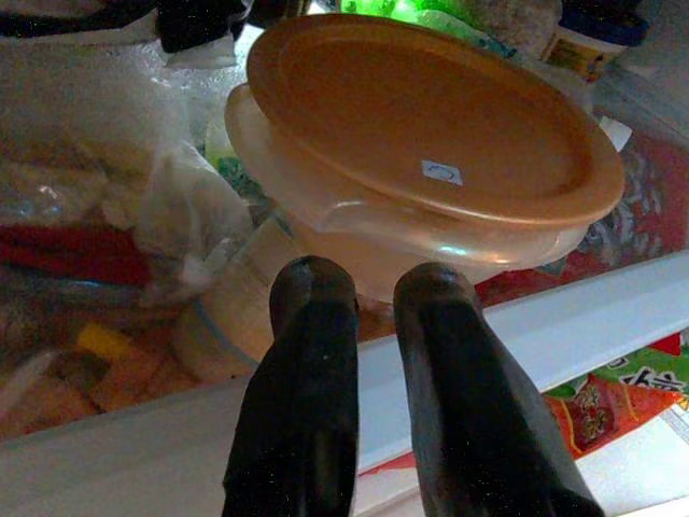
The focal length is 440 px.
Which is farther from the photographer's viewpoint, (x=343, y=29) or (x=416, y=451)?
(x=343, y=29)

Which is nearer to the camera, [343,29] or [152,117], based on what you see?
[343,29]

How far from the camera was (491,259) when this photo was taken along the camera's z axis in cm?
13.9

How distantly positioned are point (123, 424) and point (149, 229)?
0.760 feet

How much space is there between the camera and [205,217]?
311 mm

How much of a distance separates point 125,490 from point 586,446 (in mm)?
374

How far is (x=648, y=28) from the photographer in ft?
1.263

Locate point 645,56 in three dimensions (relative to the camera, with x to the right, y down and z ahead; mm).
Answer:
(272, -182, 390)

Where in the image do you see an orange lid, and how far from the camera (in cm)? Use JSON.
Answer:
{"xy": [431, 120], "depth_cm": 16.4}

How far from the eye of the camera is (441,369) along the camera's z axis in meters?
0.067

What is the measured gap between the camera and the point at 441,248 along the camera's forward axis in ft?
0.454

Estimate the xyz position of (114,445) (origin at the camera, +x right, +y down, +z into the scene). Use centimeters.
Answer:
(-5.5, 4.5, 10.2)

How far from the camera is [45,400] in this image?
25.5 cm

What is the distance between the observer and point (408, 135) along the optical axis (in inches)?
5.81

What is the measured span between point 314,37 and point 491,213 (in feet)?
0.399

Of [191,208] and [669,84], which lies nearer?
[191,208]

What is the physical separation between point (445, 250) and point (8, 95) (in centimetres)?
30.3

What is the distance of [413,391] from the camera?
0.075 m
